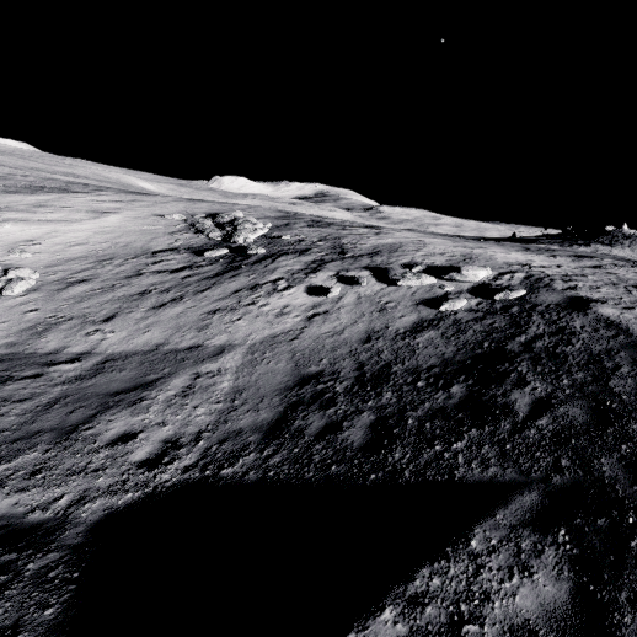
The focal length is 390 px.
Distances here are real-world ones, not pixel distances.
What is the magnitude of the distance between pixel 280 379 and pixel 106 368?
16.6ft

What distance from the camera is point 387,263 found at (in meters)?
16.3

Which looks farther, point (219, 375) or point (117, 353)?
point (117, 353)

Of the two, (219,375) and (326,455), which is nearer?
(326,455)

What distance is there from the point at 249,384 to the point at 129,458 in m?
3.06

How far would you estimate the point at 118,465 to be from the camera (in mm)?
7674

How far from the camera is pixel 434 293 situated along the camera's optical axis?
1337 centimetres

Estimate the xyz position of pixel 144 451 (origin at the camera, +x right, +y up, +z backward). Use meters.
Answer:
(-3.42, -2.63, -7.99)

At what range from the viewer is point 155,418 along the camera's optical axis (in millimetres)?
8866

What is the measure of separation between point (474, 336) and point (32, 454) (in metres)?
10.4

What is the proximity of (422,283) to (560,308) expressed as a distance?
4.42 metres

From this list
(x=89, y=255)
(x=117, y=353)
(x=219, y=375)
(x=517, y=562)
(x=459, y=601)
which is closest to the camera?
(x=459, y=601)

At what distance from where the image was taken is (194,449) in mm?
8067

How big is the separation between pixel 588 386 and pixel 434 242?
14.9 metres

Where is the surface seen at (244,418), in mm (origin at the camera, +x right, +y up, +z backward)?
(-1618, -2203, -8774)

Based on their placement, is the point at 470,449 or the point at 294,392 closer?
the point at 470,449

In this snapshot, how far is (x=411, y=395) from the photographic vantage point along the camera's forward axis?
342 inches

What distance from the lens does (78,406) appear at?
9.42 metres

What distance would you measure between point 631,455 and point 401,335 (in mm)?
5985

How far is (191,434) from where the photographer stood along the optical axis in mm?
8441

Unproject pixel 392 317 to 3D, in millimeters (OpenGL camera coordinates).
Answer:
(2355, 24, -12233)

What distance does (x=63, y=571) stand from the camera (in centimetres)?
566

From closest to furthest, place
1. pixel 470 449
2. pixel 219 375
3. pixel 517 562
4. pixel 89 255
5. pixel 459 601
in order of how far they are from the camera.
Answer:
1. pixel 459 601
2. pixel 517 562
3. pixel 470 449
4. pixel 219 375
5. pixel 89 255
